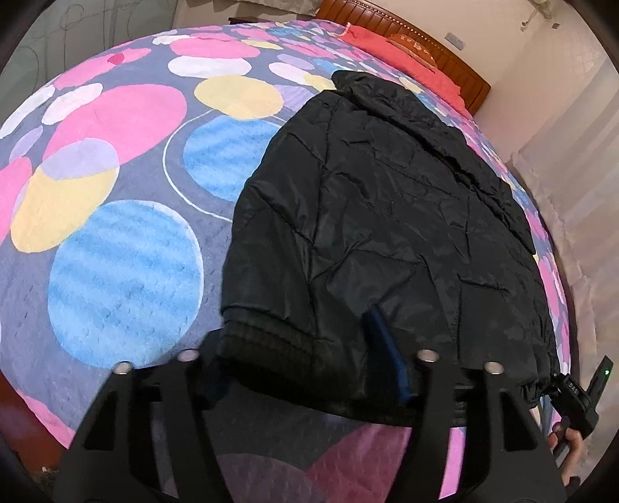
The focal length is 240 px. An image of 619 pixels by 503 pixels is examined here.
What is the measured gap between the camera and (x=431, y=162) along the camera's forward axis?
0.255 metres

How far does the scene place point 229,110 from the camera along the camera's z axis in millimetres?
194

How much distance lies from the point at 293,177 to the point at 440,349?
139 millimetres

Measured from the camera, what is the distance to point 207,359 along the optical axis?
0.245 ft

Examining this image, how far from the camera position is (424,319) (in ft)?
0.409

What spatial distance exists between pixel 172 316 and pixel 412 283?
136 mm

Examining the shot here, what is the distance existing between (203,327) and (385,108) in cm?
33.0

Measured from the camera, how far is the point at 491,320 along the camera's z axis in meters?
0.139

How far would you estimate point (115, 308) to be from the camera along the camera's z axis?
0.086m

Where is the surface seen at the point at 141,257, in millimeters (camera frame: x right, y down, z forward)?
(-91, 4, 104)

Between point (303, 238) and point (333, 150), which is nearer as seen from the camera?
point (303, 238)

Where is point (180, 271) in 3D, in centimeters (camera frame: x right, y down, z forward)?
(-6.8, 1.1, 11.2)

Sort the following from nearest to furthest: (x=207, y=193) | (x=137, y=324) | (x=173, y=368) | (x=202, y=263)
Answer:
(x=173, y=368)
(x=137, y=324)
(x=202, y=263)
(x=207, y=193)

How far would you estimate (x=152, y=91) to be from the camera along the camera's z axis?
17.0cm

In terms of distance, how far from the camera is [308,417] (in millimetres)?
95

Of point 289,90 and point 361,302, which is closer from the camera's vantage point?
point 361,302

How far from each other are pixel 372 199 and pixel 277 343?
0.405 feet

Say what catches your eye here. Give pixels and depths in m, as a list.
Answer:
- bed [124,271]: 0.097 m
- black padded jacket [387,217]: 0.166 m
